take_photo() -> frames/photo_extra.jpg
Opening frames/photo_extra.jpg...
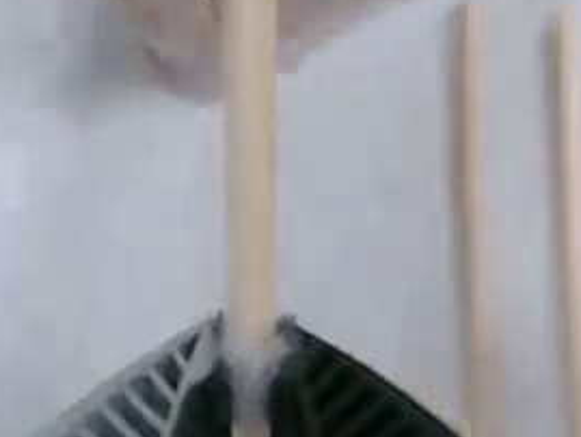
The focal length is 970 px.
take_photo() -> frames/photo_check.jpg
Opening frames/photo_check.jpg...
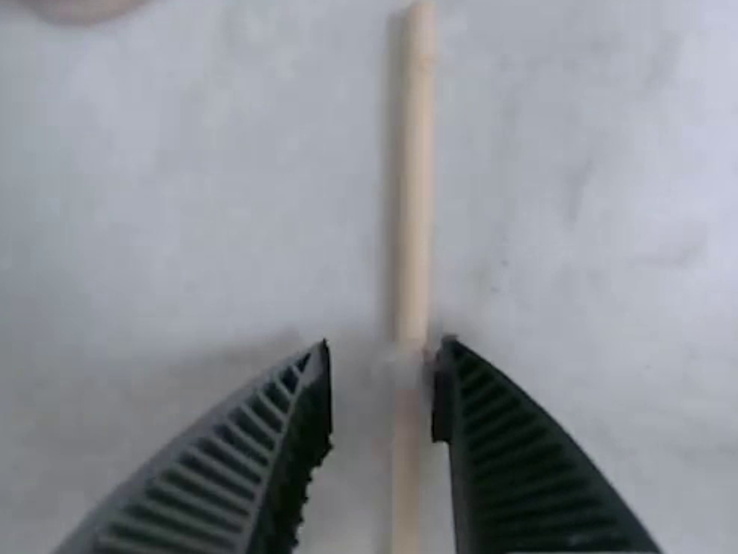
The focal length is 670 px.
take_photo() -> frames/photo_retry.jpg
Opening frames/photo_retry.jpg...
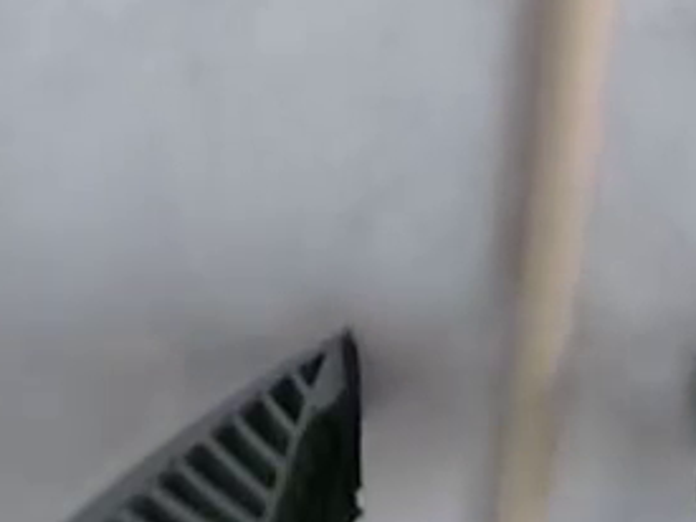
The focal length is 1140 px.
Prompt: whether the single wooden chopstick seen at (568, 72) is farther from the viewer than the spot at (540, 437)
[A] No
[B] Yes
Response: A

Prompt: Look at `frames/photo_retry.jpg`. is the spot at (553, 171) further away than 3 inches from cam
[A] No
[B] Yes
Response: B

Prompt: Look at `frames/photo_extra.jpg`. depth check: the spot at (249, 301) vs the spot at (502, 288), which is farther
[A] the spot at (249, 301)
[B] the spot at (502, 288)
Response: B

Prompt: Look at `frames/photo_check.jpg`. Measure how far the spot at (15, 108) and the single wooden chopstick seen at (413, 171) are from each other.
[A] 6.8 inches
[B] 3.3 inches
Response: B

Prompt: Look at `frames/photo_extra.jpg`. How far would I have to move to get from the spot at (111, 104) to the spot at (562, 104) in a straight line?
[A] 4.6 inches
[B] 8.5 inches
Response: A

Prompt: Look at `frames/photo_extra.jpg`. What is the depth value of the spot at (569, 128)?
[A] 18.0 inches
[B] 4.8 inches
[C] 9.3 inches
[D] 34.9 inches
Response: C

